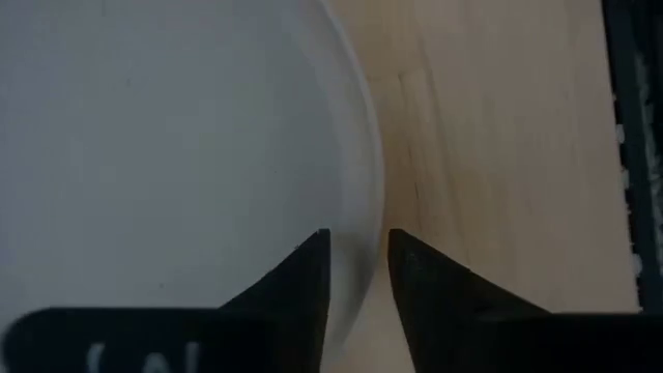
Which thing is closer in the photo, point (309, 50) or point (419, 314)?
point (419, 314)

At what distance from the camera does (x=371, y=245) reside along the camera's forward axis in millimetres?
110

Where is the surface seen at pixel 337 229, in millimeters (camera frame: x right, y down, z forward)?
(1, 13, 109)

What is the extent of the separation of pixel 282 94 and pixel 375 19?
3.9cm

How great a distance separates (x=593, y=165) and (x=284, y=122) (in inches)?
4.07

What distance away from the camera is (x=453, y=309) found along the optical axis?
0.062 metres

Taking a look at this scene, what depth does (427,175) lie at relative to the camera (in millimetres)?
112

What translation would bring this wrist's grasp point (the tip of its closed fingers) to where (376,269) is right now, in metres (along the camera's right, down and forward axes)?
(0.004, 0.008, 0.003)

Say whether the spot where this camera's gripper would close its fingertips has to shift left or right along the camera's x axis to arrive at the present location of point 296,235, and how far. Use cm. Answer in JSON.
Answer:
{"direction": "left", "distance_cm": 2.2}

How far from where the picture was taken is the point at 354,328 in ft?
0.376

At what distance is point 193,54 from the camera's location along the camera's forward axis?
103mm

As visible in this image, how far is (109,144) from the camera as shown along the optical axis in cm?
10.6

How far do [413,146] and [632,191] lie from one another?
0.248 feet

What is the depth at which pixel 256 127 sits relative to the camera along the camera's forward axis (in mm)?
105

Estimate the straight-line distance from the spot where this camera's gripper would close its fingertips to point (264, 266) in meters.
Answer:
0.034

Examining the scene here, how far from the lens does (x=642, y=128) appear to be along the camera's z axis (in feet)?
0.358

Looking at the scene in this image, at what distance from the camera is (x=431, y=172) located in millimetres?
112

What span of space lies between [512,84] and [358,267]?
0.257ft

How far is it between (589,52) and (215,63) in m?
0.120

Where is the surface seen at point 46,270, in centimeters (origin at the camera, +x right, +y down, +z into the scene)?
(-9.6, 2.7, 11.1)

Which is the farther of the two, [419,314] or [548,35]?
[548,35]

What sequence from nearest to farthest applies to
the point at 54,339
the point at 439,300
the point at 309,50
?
the point at 54,339 → the point at 439,300 → the point at 309,50

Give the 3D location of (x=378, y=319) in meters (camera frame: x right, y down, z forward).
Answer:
(0.015, 0.044, 0.114)

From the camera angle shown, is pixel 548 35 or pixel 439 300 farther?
pixel 548 35

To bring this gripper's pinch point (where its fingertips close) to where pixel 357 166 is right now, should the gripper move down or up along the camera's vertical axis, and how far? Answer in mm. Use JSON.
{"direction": "up", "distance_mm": 26}

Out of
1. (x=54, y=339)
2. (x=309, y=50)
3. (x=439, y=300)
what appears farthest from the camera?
(x=309, y=50)
